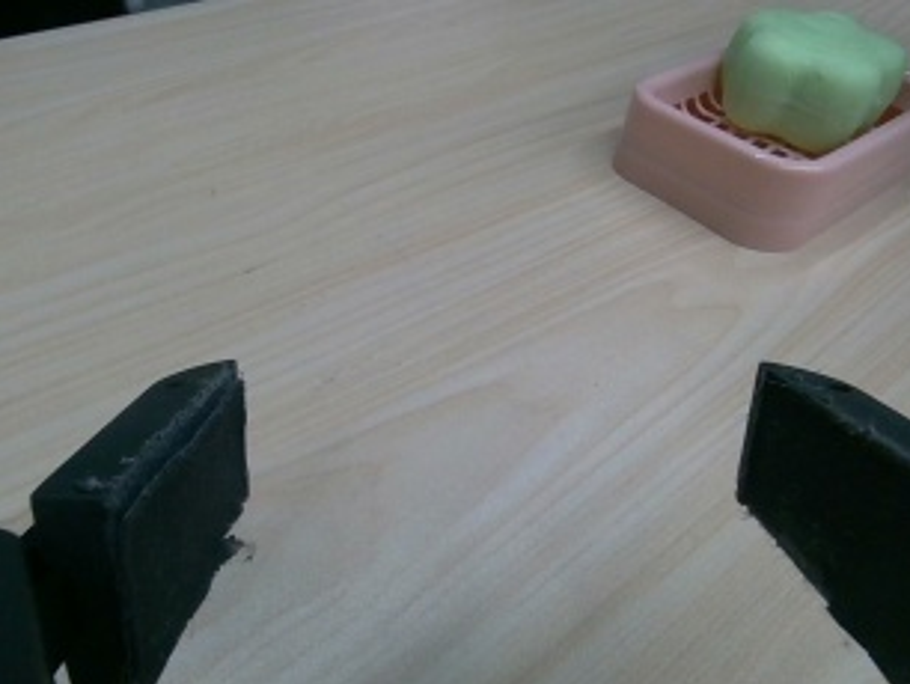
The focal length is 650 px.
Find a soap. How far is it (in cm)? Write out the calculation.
Location: (807, 75)
Opposite edges: (729, 47), (884, 106)
Span in pixels = sqrt((884 - 729)^2 + (106 - 47)^2) = 166 px
Physical span ≈ 6.2 cm
Depth = focal length * physical span / span in pixels = 650 * 6.2 / 166 = 24.3 cm
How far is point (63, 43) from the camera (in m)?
0.340
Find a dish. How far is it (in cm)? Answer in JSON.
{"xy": [774, 165], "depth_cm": 22.2}
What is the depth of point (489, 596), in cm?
15.0
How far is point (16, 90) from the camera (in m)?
0.305
